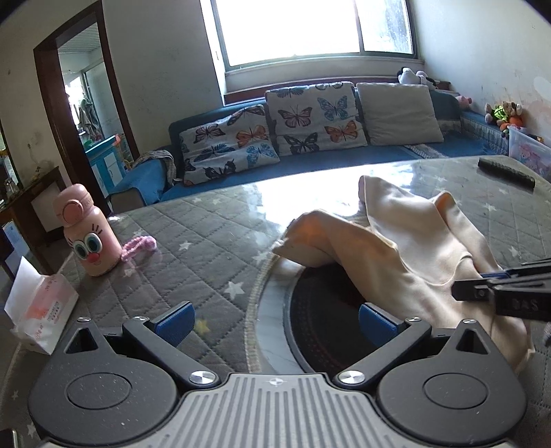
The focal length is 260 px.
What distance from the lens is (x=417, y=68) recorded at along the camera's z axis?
195.3cm

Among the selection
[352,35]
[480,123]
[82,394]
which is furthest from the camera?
[352,35]

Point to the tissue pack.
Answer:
(38, 310)

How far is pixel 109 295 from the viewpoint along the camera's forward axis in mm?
313

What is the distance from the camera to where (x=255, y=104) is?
1549mm

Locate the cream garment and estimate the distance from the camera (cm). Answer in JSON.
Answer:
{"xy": [396, 248], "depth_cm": 25.7}

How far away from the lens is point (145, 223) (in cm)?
47.2

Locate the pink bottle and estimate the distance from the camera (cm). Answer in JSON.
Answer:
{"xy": [91, 231], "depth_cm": 31.9}

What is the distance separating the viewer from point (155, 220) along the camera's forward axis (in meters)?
0.471

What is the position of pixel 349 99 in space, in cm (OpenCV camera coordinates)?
(47.3, -94.7, 146.6)

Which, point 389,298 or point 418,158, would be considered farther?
point 418,158

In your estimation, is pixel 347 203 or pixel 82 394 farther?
pixel 347 203

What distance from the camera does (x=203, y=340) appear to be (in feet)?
0.787

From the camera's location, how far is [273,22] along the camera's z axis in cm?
181.2

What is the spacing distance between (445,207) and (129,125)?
2126 mm

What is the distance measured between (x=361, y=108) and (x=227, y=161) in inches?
38.60

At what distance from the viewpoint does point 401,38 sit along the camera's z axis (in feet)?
6.125

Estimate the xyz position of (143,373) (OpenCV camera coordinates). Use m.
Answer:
(-0.038, 0.037, 0.058)

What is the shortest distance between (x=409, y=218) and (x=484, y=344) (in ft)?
0.890

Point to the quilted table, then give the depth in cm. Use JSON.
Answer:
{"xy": [193, 241], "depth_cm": 38.6}

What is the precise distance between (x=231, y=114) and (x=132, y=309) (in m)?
1.622
